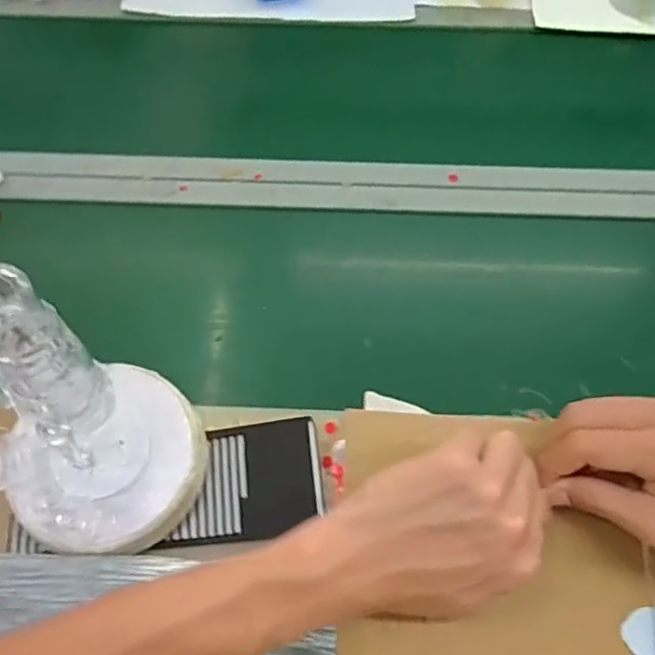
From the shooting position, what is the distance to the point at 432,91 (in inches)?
45.09

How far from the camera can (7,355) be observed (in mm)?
412

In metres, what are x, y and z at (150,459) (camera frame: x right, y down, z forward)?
(-0.189, 0.142, 0.639)

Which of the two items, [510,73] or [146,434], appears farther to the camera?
[510,73]

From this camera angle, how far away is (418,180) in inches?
36.21

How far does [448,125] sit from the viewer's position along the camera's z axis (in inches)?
46.46

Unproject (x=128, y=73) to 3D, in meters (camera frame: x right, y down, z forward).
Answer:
(-0.430, -0.545, 1.314)

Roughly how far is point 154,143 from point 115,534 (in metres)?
1.046

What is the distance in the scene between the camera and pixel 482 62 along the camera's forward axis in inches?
42.67

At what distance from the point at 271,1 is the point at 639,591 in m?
1.074

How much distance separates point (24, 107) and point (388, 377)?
0.950 m

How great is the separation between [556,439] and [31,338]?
34.5cm

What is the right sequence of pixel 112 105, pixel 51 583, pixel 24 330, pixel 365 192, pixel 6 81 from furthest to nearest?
1. pixel 112 105
2. pixel 6 81
3. pixel 365 192
4. pixel 51 583
5. pixel 24 330

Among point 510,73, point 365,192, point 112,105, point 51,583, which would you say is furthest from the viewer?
point 112,105

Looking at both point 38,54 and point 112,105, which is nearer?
point 38,54

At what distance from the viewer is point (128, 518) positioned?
60.8 centimetres

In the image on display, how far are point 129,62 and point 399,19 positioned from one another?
0.591 meters

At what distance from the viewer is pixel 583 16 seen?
41.70 inches

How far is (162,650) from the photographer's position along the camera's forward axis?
0.265 m

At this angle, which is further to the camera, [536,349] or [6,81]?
[6,81]

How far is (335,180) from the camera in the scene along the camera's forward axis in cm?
89.3

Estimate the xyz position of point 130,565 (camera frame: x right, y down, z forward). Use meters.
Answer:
(-0.194, 0.234, 0.586)

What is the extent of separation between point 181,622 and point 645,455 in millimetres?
231
